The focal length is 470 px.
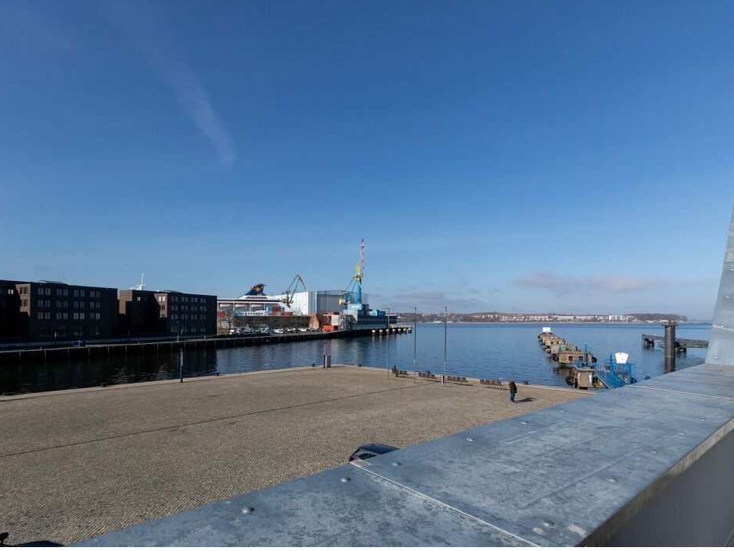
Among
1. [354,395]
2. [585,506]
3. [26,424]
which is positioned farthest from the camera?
[354,395]

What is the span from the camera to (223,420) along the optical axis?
17.4 metres

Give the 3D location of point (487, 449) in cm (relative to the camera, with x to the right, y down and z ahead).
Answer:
(95, 136, 376)

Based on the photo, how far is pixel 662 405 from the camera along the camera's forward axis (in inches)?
213

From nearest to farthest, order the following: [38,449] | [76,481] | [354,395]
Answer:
[76,481] < [38,449] < [354,395]

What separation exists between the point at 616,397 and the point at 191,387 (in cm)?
2397

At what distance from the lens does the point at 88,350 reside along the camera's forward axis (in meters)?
64.1

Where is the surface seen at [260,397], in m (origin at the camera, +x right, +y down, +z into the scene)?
(-4.94, 5.62, 22.23)

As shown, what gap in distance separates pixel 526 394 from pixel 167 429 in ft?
50.4

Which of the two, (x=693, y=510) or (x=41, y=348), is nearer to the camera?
(x=693, y=510)

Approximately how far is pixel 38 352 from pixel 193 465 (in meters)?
58.5

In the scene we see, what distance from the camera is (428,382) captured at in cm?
2695

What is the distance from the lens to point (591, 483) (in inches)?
122

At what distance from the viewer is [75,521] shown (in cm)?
908

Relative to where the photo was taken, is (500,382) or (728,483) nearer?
(728,483)

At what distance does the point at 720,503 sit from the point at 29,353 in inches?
2734

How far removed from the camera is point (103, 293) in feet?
256

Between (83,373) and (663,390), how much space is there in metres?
54.0

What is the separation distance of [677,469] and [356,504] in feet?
8.20

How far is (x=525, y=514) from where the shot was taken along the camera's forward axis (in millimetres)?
2649

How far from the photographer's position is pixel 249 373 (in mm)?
30609

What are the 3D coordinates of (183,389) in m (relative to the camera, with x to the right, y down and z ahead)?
(-9.52, 5.88, 24.93)
